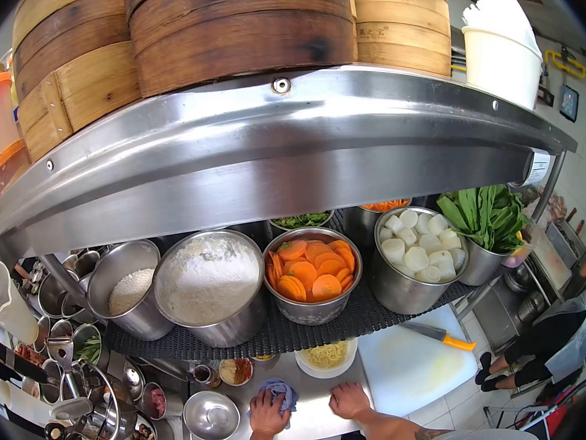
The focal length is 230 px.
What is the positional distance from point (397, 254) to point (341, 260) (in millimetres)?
78

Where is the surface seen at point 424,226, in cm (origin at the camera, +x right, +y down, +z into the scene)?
(21.0, 0.9, 32.0)

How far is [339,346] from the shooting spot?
60.1 cm

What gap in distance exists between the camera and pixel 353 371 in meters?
0.578

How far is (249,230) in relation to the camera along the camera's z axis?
37.8 cm

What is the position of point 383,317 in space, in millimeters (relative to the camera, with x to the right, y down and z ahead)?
(144, 153, 315)

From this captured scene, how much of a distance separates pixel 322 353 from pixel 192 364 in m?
0.436

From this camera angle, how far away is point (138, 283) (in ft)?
1.057

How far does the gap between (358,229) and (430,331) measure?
53.8 centimetres

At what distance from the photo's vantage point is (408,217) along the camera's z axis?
328 mm

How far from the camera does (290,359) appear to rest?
621 millimetres

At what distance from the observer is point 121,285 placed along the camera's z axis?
0.313m

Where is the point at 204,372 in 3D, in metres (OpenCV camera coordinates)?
(-0.260, 0.454, 0.524)

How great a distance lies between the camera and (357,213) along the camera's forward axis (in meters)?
0.414

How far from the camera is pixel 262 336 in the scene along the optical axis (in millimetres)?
308

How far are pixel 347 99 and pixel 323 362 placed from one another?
0.699 metres

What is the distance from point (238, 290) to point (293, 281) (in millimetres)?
114
